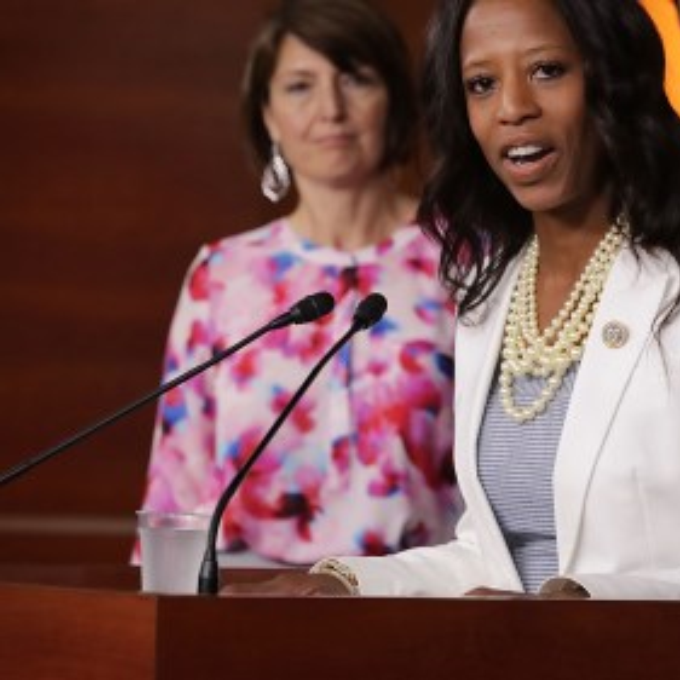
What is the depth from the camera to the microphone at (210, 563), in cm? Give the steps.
Opposite edges: (377, 292), (198, 590)
True size across the view ≈ 32.3 cm
Apparent size = √((377 - 198)² + (590 - 292)²) = 348 px
Focal length ≈ 5090 px
Distance from the camera = focal length × true size / apparent size = 5090 × 32.3 / 348 = 472.4 cm
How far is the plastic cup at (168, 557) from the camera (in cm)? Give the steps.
Opposite edges: (173, 512), (174, 595)
True size across the view ≈ 7.9 cm
Apparent size = √((174 - 173)² + (595 - 512)²) = 83 px
Distance from the camera = focal length × true size / apparent size = 5090 × 7.9 / 83 = 484.5 cm
